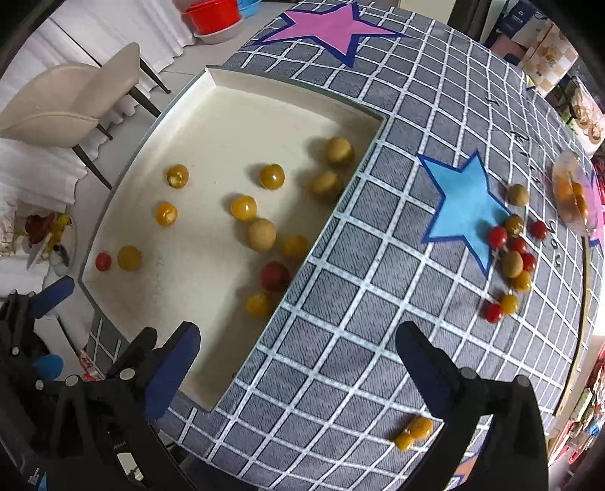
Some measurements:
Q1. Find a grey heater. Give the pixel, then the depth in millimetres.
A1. Not visible

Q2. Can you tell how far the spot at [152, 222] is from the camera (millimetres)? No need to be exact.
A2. 202 mm

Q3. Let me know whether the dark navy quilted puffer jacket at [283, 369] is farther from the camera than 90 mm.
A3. Not in the image

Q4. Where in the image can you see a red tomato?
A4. [274, 275]

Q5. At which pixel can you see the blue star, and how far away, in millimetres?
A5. [463, 211], 177 mm

